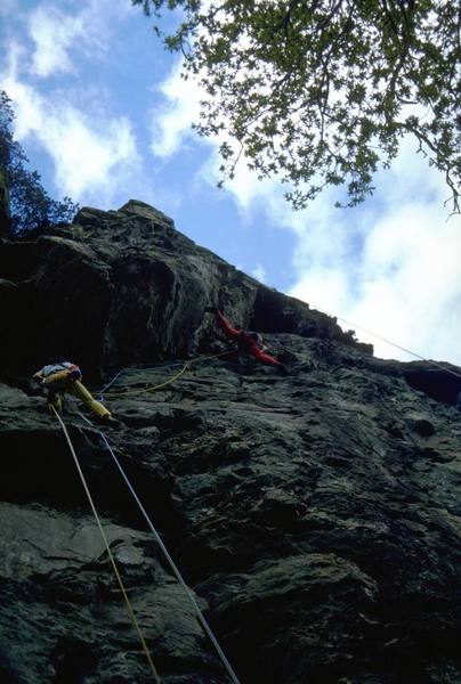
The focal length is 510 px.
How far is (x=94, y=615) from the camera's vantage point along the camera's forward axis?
182 inches

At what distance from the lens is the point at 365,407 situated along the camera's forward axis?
1139 cm

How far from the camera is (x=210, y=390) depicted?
11109mm

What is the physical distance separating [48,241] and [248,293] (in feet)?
23.2

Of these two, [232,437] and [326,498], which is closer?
[326,498]

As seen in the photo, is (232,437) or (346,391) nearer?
(232,437)

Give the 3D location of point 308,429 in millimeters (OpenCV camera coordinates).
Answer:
(1420, 1585, 9172)

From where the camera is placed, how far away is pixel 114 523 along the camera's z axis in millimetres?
6172

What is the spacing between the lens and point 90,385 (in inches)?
425

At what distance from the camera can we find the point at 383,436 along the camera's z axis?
10.3m

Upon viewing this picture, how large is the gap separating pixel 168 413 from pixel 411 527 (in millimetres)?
4358

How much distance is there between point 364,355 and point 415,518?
34.4ft

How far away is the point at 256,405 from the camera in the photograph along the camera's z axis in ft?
34.4

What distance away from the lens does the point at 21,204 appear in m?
20.2

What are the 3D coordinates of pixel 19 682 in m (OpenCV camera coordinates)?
(-1.53, 2.48, 3.67)

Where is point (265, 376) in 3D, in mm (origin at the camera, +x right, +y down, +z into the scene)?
(882, 882, 12805)

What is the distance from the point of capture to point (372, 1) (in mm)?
10461

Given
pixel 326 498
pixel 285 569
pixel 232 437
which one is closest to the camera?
pixel 285 569

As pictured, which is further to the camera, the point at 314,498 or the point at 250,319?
the point at 250,319

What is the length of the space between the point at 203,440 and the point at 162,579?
2.97 meters

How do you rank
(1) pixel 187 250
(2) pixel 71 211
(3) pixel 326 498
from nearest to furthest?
(3) pixel 326 498
(1) pixel 187 250
(2) pixel 71 211

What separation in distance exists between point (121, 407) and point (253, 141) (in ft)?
24.1

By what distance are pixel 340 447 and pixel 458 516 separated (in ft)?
6.63
